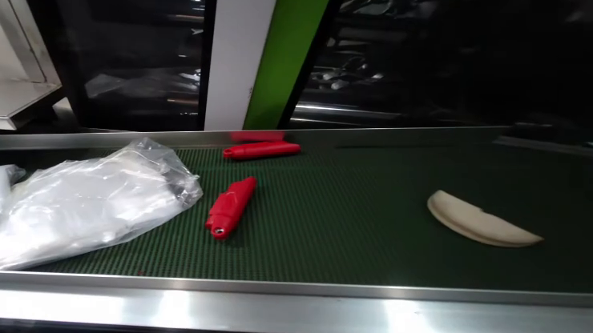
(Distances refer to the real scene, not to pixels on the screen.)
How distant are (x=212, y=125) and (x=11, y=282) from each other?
438 mm

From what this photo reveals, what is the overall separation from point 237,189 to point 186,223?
89 mm

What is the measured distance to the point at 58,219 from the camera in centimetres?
23.1

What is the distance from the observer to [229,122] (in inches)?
19.92

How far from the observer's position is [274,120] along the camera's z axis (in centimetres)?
56.7

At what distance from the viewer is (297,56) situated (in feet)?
1.524

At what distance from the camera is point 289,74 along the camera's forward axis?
0.488 metres

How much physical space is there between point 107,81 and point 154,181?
0.601m

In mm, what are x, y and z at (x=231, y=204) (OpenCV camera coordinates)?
(-78, 63, 306)

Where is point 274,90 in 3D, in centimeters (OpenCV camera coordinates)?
(-4.3, -19.2, 50.5)

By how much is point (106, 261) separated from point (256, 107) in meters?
0.445

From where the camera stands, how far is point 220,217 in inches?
11.41

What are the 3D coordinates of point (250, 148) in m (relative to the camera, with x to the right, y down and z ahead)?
(-0.074, -0.039, 0.418)

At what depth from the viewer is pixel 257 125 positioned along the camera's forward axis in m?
0.567

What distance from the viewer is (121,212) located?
273 millimetres

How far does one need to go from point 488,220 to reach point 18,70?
71.7 cm

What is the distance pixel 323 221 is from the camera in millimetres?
723
